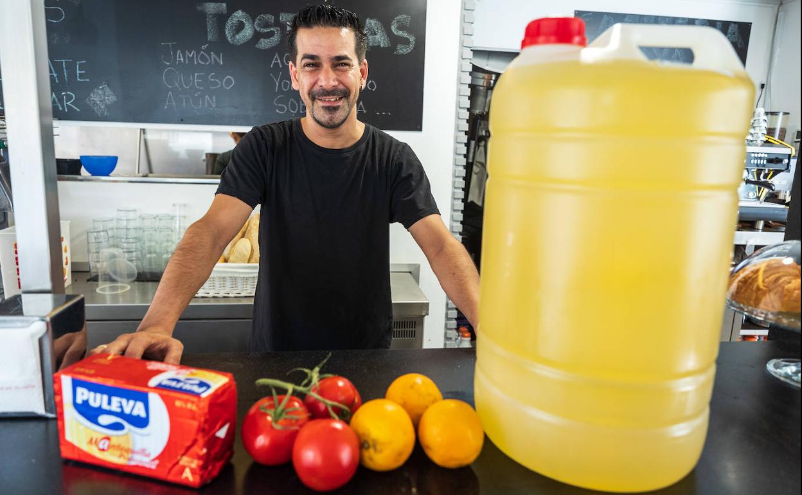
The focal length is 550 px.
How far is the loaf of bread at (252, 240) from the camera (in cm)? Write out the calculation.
Edge pixels: (253, 214), (252, 263)
Actual span ≈ 23.4 cm
Apparent span = √((253 − 252)² + (263 − 214)²) = 49 px
Distance = focal length × actual span ÷ apparent span = 550 × 23.4 ÷ 49 = 262.7 cm
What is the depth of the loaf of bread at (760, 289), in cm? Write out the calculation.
Edge pixels: (729, 286), (800, 286)
Actual span ≈ 11.6 cm
Apparent span = 800 − 729 = 71 px
Distance = focal length × actual span ÷ apparent span = 550 × 11.6 ÷ 71 = 89.9 cm
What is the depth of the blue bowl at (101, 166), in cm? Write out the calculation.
Edge pixels: (80, 161), (117, 161)
Actual span ≈ 17.8 cm
Apparent span = 117 − 80 = 37 px
Distance = focal length × actual span ÷ apparent span = 550 × 17.8 ÷ 37 = 264.6 cm
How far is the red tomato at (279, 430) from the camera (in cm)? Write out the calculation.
Edge pixels: (275, 395), (275, 466)
Actual span ≈ 8.4 cm
Apparent span = 466 − 395 = 71 px
Distance = focal length × actual span ÷ apparent span = 550 × 8.4 ÷ 71 = 65.1 cm
